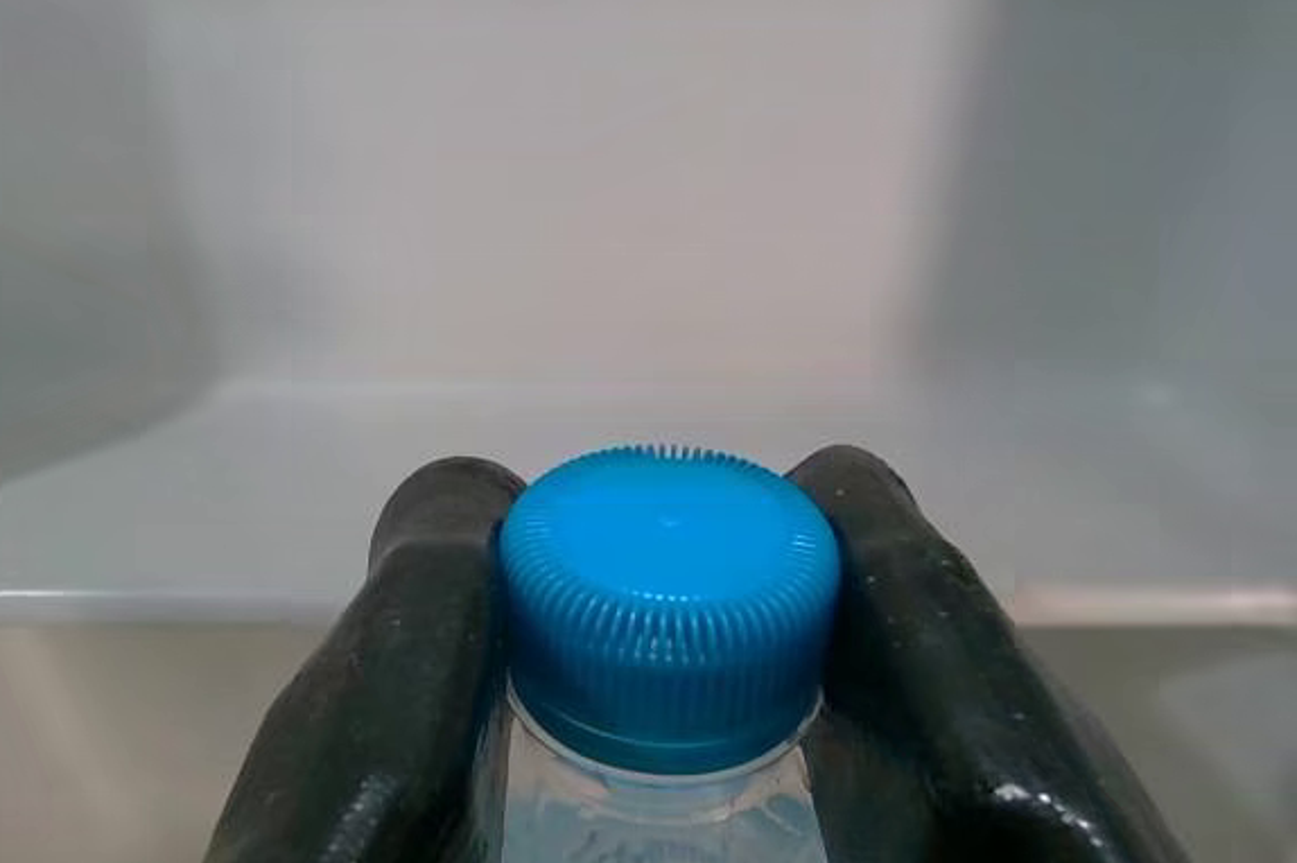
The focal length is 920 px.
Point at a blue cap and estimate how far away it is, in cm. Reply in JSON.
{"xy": [667, 570], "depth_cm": 7.3}
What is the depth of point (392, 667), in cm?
6.2
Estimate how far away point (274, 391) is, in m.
0.194
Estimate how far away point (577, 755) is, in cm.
7.7
